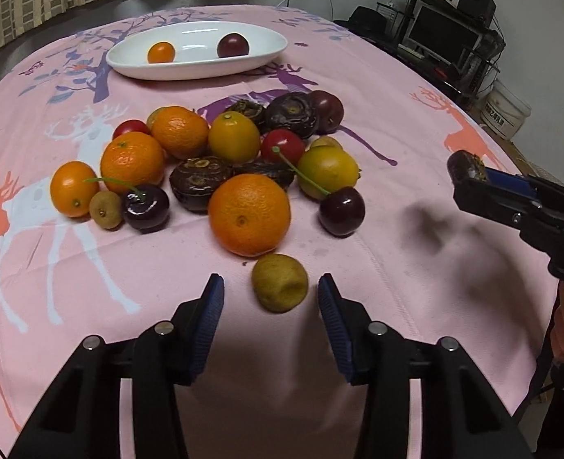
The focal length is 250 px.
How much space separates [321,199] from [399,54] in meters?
1.137

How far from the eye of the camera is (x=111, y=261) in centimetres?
12.1

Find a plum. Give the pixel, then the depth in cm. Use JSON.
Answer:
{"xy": [232, 44], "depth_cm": 24.2}

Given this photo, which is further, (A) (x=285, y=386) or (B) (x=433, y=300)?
(B) (x=433, y=300)

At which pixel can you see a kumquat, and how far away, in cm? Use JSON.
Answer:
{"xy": [160, 52], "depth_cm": 21.6}

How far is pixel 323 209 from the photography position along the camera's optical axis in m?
0.150

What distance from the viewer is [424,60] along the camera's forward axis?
846 mm

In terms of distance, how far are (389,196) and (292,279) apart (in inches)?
4.72

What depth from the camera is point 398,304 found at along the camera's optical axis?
0.446 ft

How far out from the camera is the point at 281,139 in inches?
6.51

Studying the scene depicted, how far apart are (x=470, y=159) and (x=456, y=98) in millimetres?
1030

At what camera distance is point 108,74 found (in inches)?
9.21

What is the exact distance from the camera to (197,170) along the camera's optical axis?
0.141 metres

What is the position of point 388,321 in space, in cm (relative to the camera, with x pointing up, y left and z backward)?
(-5.3, -6.2, -12.9)

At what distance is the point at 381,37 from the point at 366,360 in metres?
1.380

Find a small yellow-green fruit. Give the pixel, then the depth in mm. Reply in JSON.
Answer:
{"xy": [280, 283], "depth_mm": 113}

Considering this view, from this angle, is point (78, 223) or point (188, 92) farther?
point (188, 92)

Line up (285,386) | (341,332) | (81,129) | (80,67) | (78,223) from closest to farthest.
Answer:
(341,332) < (285,386) < (78,223) < (81,129) < (80,67)

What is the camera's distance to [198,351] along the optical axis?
0.070 meters

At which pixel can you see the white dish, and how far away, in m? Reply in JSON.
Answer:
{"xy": [196, 49], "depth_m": 0.295}

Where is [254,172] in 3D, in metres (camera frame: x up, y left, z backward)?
(0.033, 0.016, -0.143)
